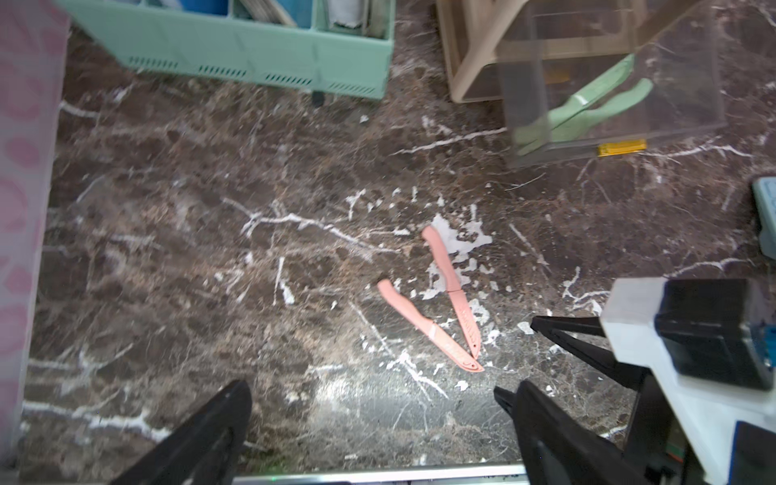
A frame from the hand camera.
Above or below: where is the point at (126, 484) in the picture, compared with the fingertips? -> below
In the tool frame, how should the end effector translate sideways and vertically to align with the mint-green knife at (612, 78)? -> 10.4 in to the right, 4.1 in up
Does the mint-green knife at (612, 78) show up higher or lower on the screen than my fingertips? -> higher
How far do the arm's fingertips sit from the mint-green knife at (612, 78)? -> 15.8 in
